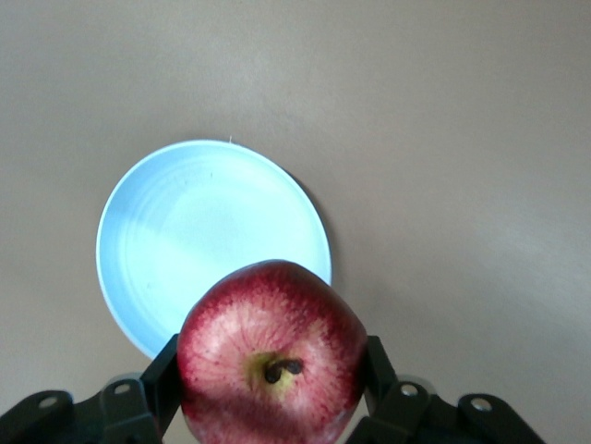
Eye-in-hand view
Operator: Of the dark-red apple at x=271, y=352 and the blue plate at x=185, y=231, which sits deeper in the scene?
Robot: The blue plate
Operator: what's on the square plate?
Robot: The plate is round, not square, and nothing can be seen resting on it.
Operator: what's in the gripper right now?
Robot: a red apple
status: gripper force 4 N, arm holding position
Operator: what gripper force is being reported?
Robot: The reported gripper force is 4 N.
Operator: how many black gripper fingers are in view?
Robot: Two black gripper fingers are in view.
